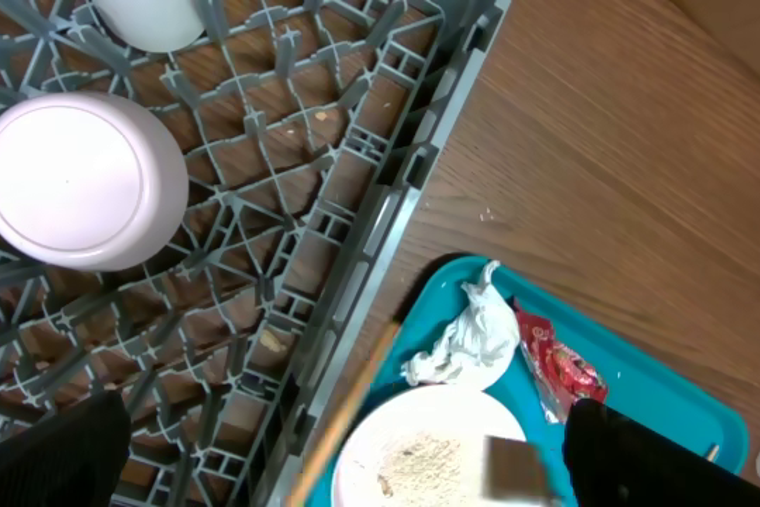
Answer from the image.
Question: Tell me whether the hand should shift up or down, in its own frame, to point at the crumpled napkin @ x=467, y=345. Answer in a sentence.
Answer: In the tool frame, the vertical direction toward the crumpled napkin @ x=467, y=345 is down.

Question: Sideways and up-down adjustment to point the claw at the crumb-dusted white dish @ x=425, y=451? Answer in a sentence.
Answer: To aim the arm at the crumb-dusted white dish, jog it 0.070m right and 0.271m down.

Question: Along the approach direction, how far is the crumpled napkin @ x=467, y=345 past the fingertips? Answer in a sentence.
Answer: The approach-axis offset between the TCP and the crumpled napkin is 0.250m.

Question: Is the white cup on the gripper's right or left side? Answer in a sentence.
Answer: To bring the tool in line with the white cup, nudge it left.

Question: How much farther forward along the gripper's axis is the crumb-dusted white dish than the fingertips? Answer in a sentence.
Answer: Moving straight along its axis, the tool tip reaches the level of the crumb-dusted white dish after 0.223m.

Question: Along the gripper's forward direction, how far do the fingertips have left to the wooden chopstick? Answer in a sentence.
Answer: Looking down the gripper's axis, the fingertips are behind the wooden chopstick by 0.231m.

